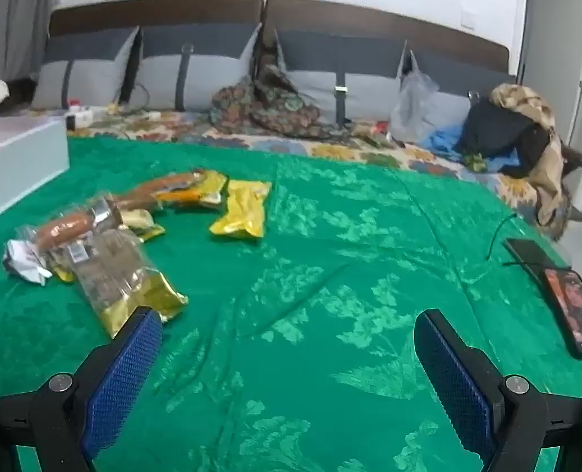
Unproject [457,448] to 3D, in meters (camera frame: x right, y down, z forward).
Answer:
(0.119, 0.153, 0.193)

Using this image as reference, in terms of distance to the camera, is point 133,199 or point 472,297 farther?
point 133,199

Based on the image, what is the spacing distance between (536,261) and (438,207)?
20.4 cm

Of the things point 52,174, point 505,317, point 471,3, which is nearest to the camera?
point 505,317

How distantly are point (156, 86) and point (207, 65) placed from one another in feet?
0.79

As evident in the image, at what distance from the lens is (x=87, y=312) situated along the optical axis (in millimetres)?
267

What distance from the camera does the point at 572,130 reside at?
1768 mm

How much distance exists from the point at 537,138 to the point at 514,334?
116.2 centimetres

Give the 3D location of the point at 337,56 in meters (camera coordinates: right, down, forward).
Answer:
(0.197, -0.751, 1.312)

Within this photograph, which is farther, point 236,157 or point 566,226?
point 566,226

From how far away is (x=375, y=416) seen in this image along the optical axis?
0.22 metres

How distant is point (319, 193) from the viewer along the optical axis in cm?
55.6

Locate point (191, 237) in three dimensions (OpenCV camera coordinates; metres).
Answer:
(-0.118, 0.002, 0.400)

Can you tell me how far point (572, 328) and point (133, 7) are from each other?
6.444 feet

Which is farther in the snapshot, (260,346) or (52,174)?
(52,174)

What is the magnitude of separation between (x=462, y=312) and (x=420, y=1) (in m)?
1.63

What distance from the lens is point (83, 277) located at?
243mm

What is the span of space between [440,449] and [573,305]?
0.27 meters

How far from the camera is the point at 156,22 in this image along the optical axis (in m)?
1.35

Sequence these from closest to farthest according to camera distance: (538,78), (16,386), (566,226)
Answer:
(16,386) < (566,226) < (538,78)

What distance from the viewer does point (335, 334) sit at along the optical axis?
29.1cm

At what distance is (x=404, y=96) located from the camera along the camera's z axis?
4.227 feet

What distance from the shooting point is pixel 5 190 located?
1.238ft
